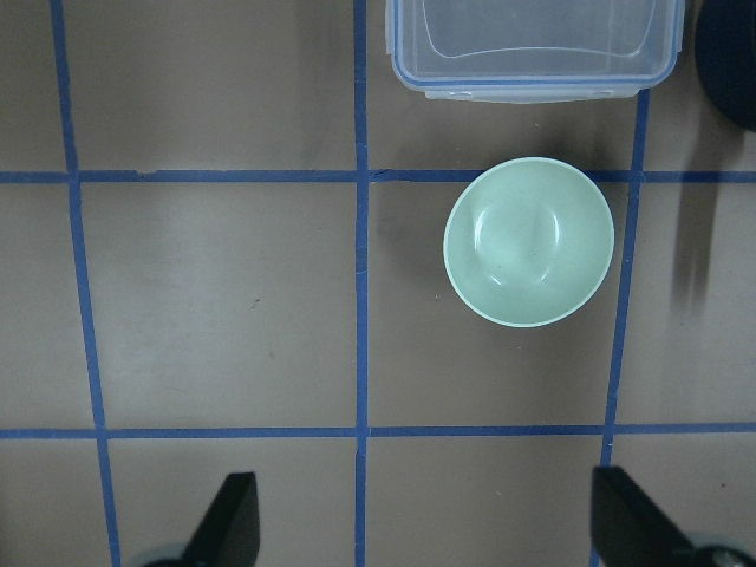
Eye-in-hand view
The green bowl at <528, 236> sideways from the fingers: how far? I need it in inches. 4.6 inches to the right
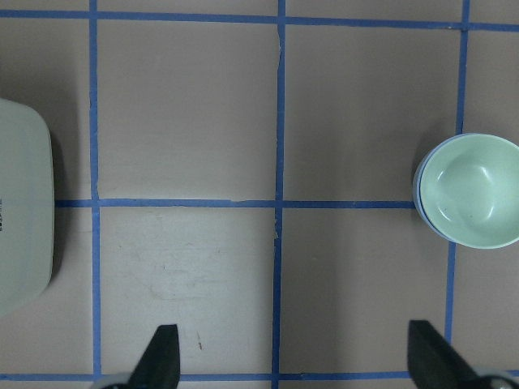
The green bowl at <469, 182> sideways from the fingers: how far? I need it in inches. 10.2 inches to the right
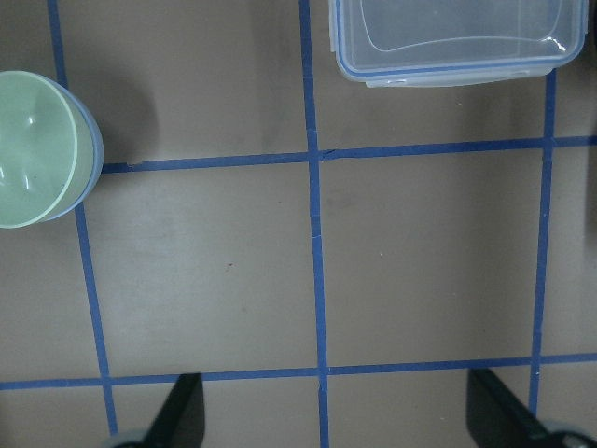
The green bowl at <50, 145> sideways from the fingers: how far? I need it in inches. 10.3 inches to the left
